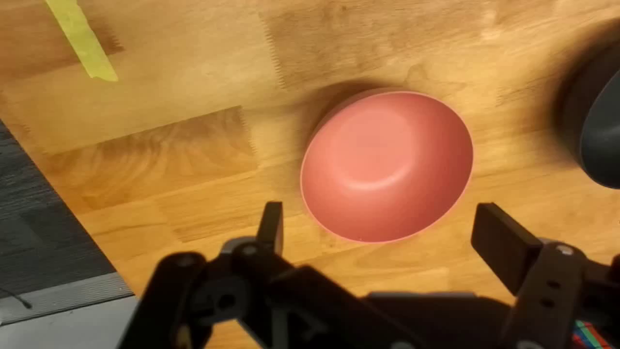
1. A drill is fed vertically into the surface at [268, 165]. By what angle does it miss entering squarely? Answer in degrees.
0°
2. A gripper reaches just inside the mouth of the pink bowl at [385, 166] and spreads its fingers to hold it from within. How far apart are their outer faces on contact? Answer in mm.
157 millimeters
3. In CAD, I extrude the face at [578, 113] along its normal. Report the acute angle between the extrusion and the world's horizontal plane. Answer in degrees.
14°
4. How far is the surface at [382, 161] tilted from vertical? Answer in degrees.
89°
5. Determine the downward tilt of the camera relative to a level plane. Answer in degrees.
59°
